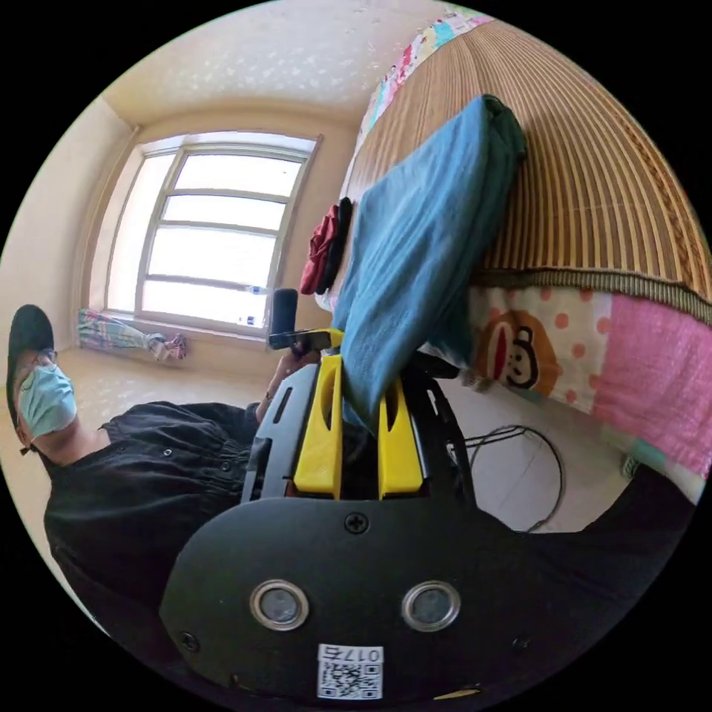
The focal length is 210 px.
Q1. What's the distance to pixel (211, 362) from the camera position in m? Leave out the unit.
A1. 1.65

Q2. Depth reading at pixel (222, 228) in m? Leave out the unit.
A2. 1.47

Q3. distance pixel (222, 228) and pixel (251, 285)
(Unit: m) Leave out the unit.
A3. 0.66

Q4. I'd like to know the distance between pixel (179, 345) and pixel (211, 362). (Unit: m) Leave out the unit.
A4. 0.35

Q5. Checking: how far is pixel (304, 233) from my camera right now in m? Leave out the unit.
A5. 1.56

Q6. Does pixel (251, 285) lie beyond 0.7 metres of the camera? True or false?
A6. true

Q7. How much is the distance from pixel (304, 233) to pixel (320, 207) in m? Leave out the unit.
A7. 0.28

